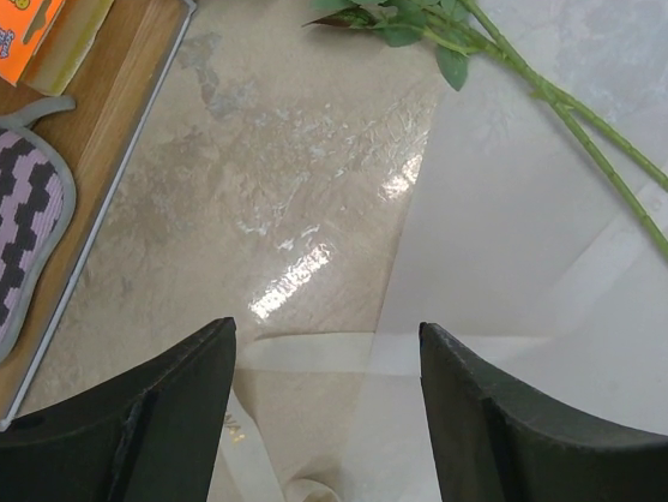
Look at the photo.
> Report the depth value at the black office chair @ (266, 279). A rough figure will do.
No black office chair in view, so I can't say.
> ribbon visible? Reply YES or NO.
YES.
> Estimate the distance between the camera and point (476, 77). A rough figure will do.
Point (476, 77) sits about 270 mm away.
